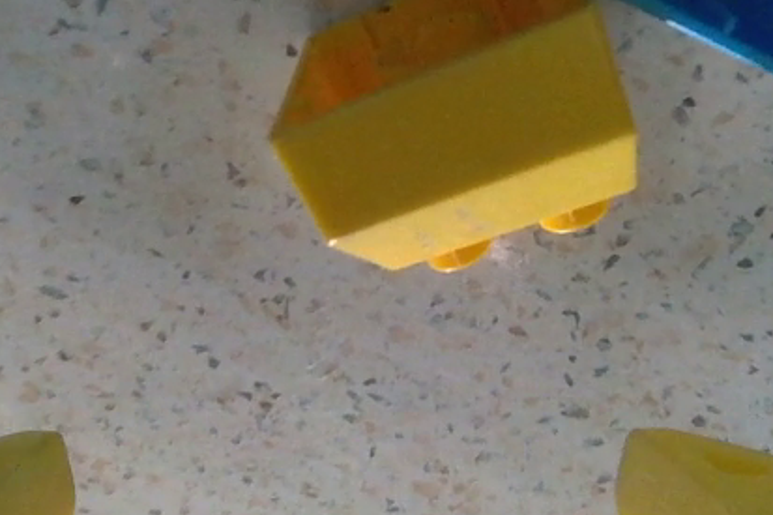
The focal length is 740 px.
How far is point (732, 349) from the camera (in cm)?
11.5
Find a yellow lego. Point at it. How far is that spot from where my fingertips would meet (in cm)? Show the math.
Where the fingertips would meet: pixel (343, 467), depth ≈ 9.3 cm
Yellow lego: pixel (455, 117), depth ≈ 6.6 cm
Ahead = object depth - fingertip depth = 6.6 - 9.3 = -2.7 cm
Right of the fingertips ≈ 1.0 cm
Down from the fingertips ≈ -4.2 cm
Distance = √(ahead² + right² + down²) = √((-2.7)² + 1.0² + (-4.2)²) = 5.1 cm
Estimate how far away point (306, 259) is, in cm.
11.4
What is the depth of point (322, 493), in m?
0.141
